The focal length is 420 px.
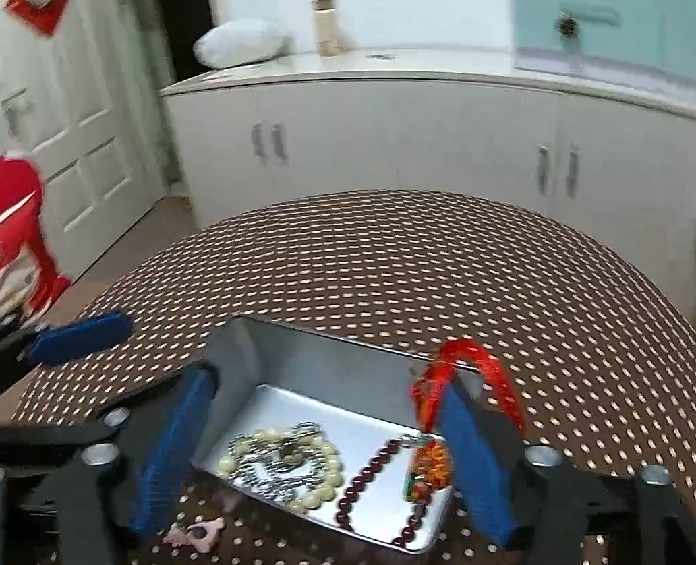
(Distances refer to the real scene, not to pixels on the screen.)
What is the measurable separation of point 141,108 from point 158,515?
246.8cm

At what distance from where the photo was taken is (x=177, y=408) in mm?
93

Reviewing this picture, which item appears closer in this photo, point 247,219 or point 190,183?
point 247,219

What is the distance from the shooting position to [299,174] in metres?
1.12

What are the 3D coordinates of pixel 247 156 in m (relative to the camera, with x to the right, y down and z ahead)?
(-0.291, -0.368, 1.159)

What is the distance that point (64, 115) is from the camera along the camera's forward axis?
58.32 inches

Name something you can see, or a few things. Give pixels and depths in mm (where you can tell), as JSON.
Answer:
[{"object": "silver metal tin", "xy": [295, 348], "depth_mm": 229}, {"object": "pale bead bracelet", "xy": [315, 483]}, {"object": "silver chain", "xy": [284, 456]}, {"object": "dark red bead string", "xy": [375, 477]}]

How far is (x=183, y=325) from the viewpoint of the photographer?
1.079ft

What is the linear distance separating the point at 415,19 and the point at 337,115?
52.4cm

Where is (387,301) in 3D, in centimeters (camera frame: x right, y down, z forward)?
(3.1, 1.5, 33.2)

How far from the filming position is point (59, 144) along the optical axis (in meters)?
1.49

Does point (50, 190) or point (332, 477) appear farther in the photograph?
point (50, 190)

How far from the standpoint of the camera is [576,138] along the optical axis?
0.77 m

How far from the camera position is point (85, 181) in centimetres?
170.1

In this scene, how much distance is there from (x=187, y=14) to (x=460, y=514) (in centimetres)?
247.2

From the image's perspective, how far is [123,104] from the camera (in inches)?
73.55

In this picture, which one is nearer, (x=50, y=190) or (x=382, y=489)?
(x=382, y=489)

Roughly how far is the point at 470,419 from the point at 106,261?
2.09m
